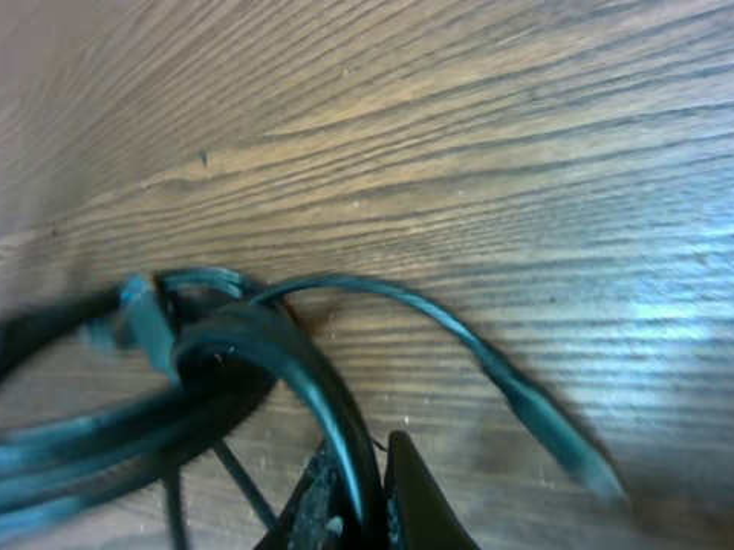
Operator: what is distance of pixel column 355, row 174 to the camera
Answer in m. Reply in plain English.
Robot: I'd say 0.183 m.
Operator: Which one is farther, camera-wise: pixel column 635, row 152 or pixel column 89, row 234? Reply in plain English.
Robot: Pixel column 89, row 234, I'd say.
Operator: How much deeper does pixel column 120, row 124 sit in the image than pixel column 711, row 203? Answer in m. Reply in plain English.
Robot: That's about 0.181 m.
